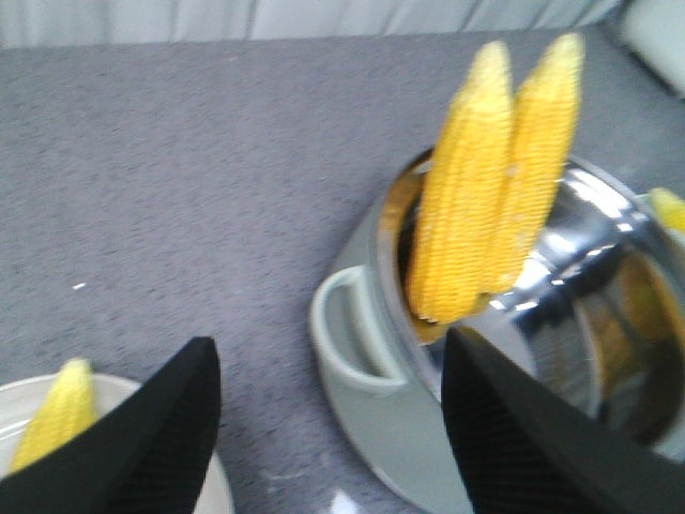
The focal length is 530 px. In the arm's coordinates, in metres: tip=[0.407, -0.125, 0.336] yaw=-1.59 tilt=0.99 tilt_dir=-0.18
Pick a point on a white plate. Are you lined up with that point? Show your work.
White plate: at (23, 396)
Where the gripper would land if lowered straight down: (220, 506)
Error right in the picture ≈ -0.122 m
Error up in the picture ≈ 0.055 m
Picture right, in the arm's axes = (cos(yaw), sin(yaw)) = (cos(-1.59), sin(-1.59)) = (-0.019, -1.000)
Picture up, in the arm's axes = (-sin(yaw), cos(yaw)) = (1.000, -0.019)
Move = error right × picture right + error up × picture up = -0.122 × (-0.019, -1.000) + 0.055 × (1.000, -0.019) = (0.057, 0.121) m
New position = tip + move = (0.407, -0.125) + (0.057, 0.121) = (0.464, -0.004) m
Length of the move = √(0.057² + 0.121²) = 0.134 m
Lined up (within 0.02 m)? 0.134 ≥ 0.02, so no
